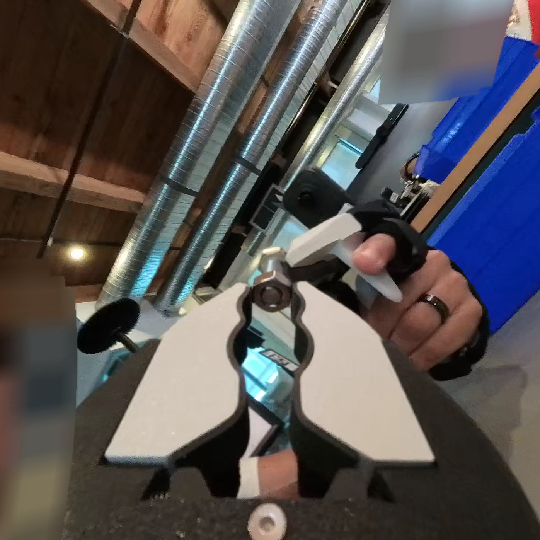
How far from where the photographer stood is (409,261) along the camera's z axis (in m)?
0.19

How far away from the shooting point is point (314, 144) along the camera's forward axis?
4680 millimetres

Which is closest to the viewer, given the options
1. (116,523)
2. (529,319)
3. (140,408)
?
(116,523)

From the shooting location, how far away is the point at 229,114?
3.00 metres

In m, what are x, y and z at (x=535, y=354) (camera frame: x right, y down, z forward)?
(0.199, 0.064, 0.225)

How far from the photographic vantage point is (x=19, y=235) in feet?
9.01

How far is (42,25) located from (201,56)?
4.667 ft

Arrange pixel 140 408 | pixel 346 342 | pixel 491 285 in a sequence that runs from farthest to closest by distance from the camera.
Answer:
pixel 491 285, pixel 346 342, pixel 140 408

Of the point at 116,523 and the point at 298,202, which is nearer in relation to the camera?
the point at 116,523

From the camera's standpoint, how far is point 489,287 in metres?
0.31

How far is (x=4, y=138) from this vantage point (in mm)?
2325

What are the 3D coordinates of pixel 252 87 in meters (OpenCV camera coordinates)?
(-0.154, -1.593, 3.012)

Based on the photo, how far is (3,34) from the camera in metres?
2.04

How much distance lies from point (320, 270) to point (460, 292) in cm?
9.3

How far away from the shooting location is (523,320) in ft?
0.91

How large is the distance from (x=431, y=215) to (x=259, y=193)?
14.340 ft

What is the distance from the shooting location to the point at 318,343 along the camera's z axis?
0.09m

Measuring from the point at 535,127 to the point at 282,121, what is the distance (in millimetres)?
3634

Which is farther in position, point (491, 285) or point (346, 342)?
point (491, 285)

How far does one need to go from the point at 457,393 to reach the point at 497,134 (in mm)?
629

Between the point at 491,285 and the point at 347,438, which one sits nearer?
the point at 347,438

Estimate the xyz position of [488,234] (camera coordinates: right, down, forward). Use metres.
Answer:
(0.210, -0.032, 0.304)

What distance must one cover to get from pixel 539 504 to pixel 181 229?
4166 millimetres
